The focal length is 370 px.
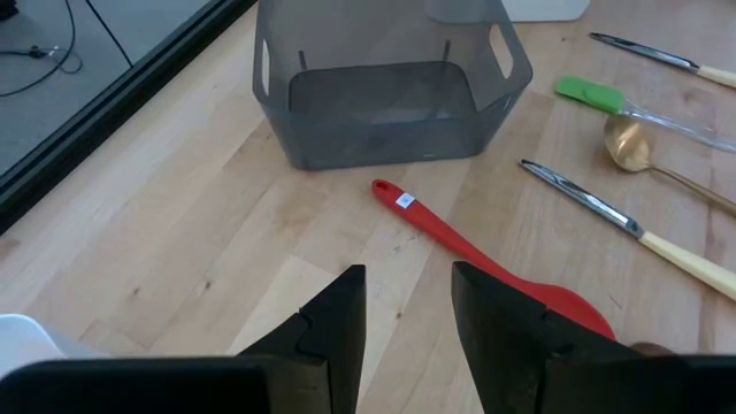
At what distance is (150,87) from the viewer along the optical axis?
13.86 inches

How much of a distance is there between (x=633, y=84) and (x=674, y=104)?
0.132 ft

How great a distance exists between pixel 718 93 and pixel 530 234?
26.1cm

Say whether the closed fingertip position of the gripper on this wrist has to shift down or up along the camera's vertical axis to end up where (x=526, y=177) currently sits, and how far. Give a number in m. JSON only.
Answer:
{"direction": "up", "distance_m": 0.047}

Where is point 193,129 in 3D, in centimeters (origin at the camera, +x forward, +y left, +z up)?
(33.6, 16.1, 7.4)

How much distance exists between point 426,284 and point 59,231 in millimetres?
285

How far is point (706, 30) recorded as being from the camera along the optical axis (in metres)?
0.404

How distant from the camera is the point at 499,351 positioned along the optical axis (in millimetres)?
74

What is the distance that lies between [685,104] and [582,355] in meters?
0.418

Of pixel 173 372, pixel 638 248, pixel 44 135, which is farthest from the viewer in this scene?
pixel 44 135

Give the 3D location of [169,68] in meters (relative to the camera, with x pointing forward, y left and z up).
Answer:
(0.364, 0.199, 0.140)

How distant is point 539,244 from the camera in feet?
0.926

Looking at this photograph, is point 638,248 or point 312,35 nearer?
point 638,248

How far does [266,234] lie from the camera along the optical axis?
28.6 cm

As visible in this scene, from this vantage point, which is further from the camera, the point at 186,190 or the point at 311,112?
the point at 311,112

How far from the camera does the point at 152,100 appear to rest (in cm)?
35.4

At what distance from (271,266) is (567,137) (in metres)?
0.278

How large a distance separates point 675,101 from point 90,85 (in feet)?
6.278

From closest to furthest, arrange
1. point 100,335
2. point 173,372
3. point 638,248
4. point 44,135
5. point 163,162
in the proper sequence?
point 173,372
point 100,335
point 638,248
point 163,162
point 44,135

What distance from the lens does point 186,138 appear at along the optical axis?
331 millimetres

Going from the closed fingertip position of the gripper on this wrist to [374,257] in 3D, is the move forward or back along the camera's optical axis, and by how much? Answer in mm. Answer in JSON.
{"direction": "forward", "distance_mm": 168}

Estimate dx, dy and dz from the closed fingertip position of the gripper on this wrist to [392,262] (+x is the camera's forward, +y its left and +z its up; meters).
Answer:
(0.166, -0.006, -0.019)

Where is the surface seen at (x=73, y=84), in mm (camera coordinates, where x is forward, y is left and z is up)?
(1528, 1237, 524)

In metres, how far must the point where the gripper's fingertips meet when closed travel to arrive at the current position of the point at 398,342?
0.155

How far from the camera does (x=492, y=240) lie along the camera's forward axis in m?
0.284

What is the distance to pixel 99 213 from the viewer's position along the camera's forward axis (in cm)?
29.5
